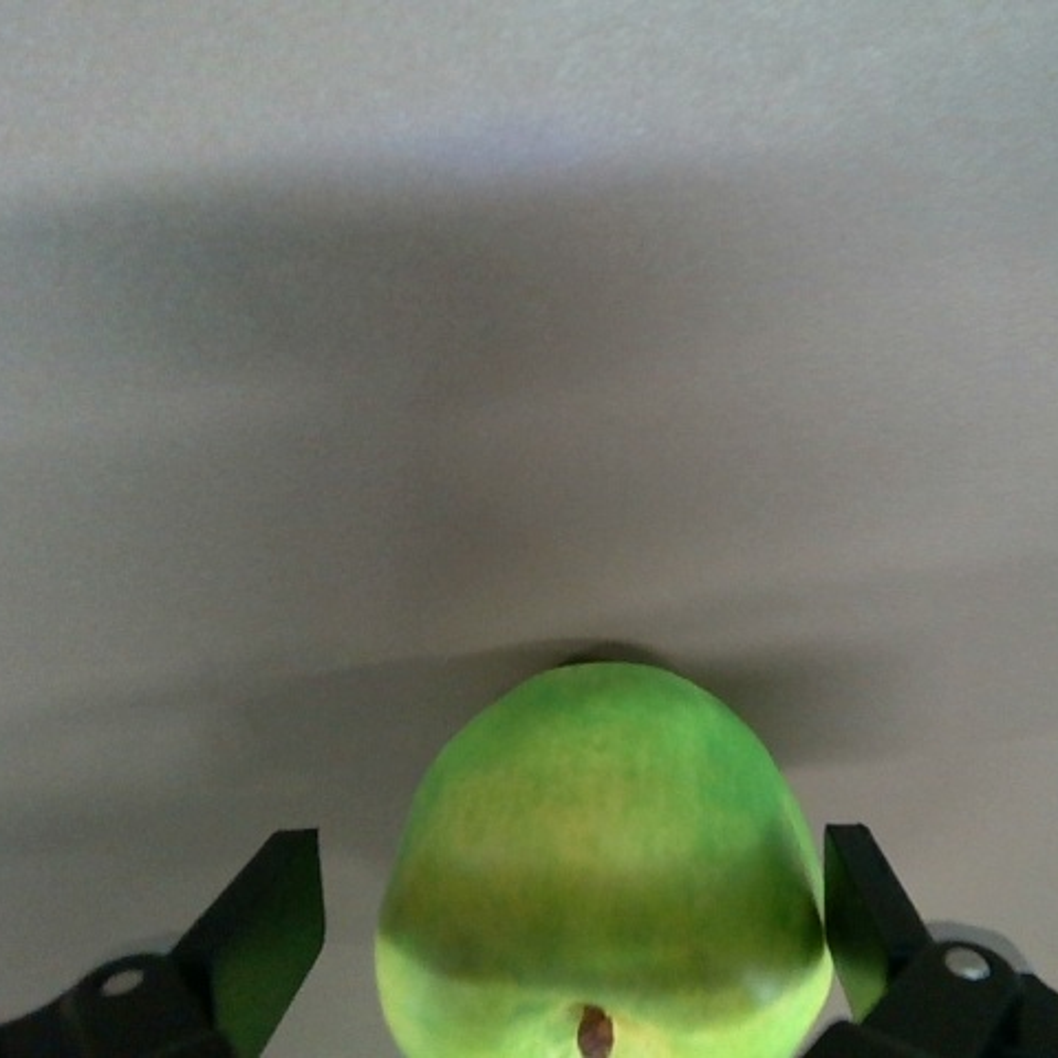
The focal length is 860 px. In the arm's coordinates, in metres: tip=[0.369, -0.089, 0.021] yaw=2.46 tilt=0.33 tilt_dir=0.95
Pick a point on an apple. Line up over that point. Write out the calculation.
Apple: at (605, 871)
Going straight down, the gripper lands at: (572, 842)
Gap right in the image ~ 0.007 m
Gap up in the image ~ 0.022 m (as if seen from straight overhead; perspective puts the point's pixel below the landing spot)
Image right, in the arm's axes = (cos(yaw), sin(yaw)) = (cos(2.46), sin(2.46)) = (-0.777, 0.630)
Image up, in the arm's axes = (-sin(yaw), cos(yaw)) = (-0.630, -0.777)
Move = gap right * image right + gap up * image up = 0.007 * (-0.777, 0.630) + 0.022 * (-0.630, -0.777) = (-0.019, -0.013) m
Goal = tip + move = (0.369, -0.089) + (-0.019, -0.013) = (0.350, -0.102) m
Length of the move = sqrt((-0.019)**2 + (-0.013)**2) = 0.023 m
Lined up before the move (within 0.02 m)? 0.023 >= 0.02, so no
